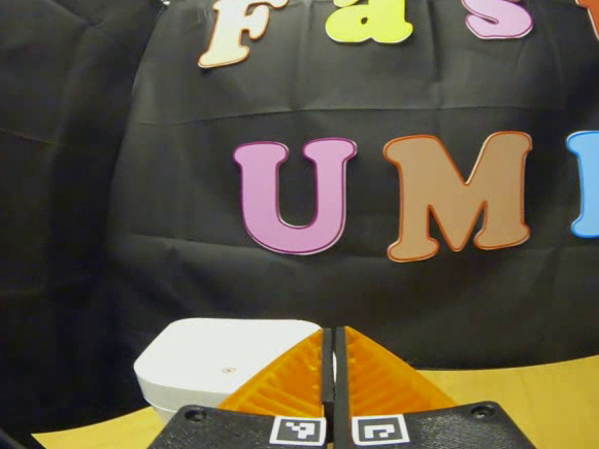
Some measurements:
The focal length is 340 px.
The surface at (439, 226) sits 651 mm from the camera.
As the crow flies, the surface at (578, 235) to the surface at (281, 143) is 742 mm.
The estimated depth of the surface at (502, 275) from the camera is 623 mm.
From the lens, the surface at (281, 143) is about 747 mm away.
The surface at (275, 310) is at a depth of 786 mm.
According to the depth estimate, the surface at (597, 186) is 493 mm from the camera.
